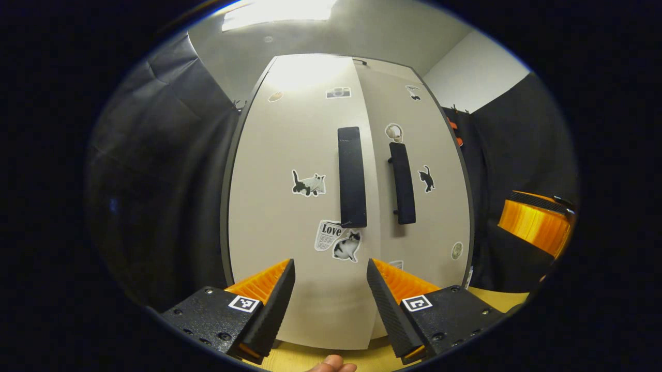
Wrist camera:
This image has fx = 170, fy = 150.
Estimate depth: pixel (242, 73). Answer in centimetres. Number only.
82.7

Tell me the distance from the viewpoint to pixel (209, 214). Answer in centimetres. Number only.
66.1

How much greater is the camera distance to pixel (205, 107) than to pixel (283, 266)? Answer in centimetres. Number only.
43.2

How far away does pixel (213, 162) sit from the point where this was shot? Answer in centimetres. Number only.
71.7

Which is further off, pixel (211, 164) or pixel (200, 129)?
pixel (211, 164)

I'd like to know the distance between pixel (213, 162) and pixel (209, 214). Answer in centimetres. Number only.
31.1

